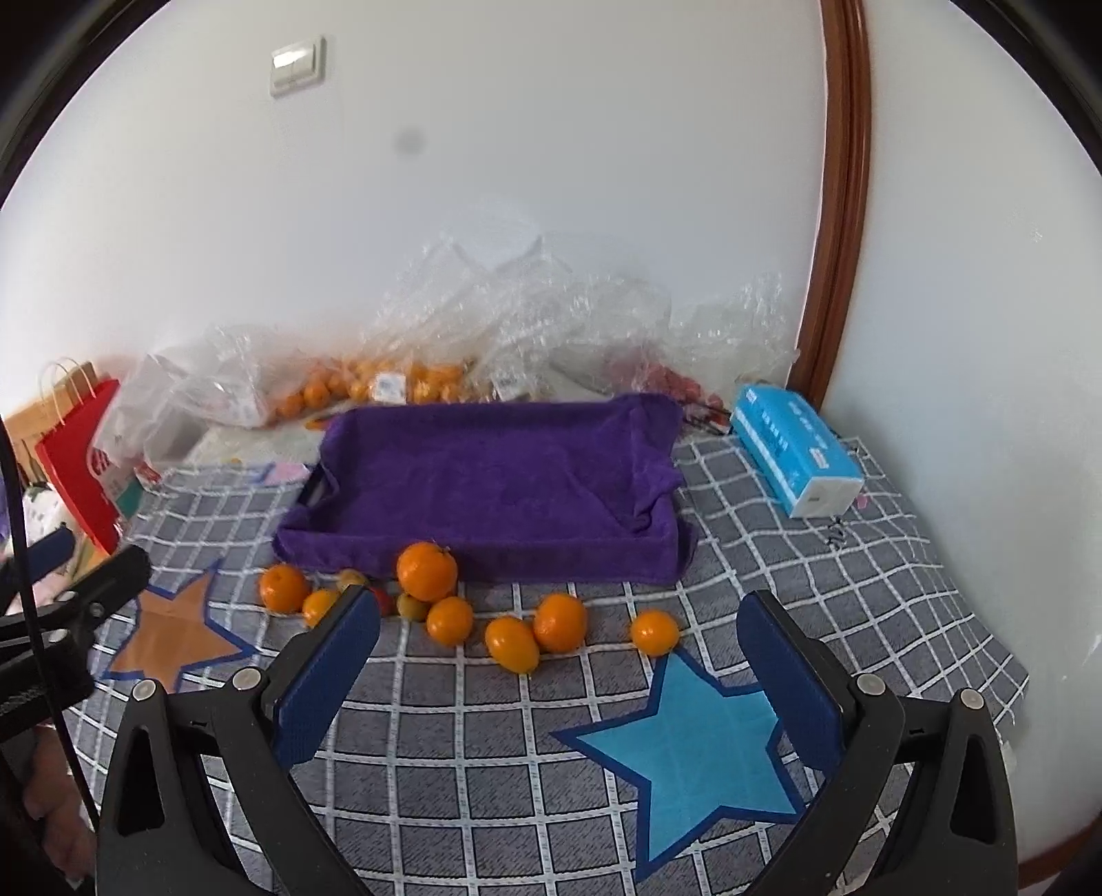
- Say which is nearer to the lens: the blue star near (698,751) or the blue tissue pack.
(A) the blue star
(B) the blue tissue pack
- A
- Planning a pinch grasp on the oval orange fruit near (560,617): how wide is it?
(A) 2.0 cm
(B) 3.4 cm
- B
